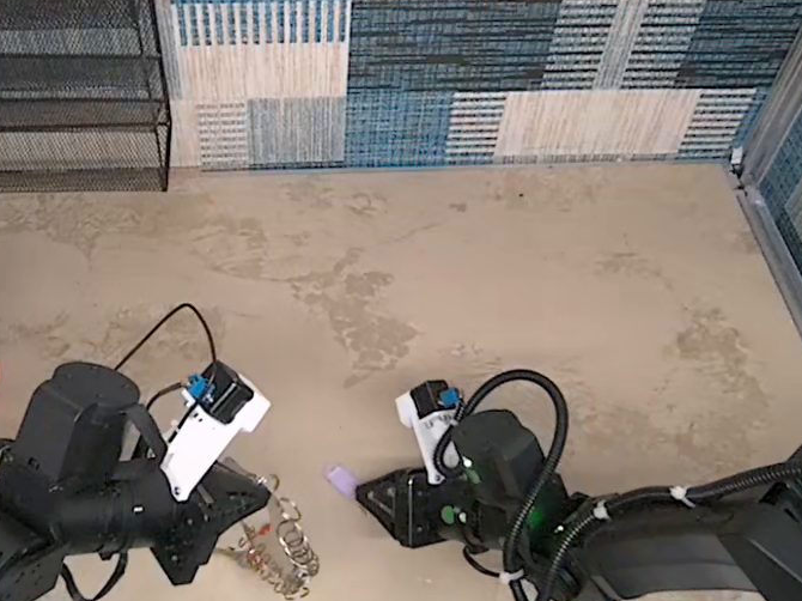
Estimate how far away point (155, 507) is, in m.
0.62
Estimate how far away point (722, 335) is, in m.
1.06
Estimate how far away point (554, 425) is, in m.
0.76
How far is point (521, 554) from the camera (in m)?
0.71
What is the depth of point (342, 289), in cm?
111.2
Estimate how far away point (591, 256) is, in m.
1.15
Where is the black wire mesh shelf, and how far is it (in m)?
(28, 55), 1.115 m
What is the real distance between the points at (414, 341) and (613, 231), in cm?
32.1
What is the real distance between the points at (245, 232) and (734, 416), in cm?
60.7
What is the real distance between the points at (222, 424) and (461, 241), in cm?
62.1
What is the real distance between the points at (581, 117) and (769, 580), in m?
0.82
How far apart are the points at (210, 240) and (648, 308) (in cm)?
54.7
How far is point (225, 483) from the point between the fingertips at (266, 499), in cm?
7.3
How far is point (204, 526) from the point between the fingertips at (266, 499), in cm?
11.0
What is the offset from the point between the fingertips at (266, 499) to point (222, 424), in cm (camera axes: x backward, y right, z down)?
9.0, -2.9, -7.5
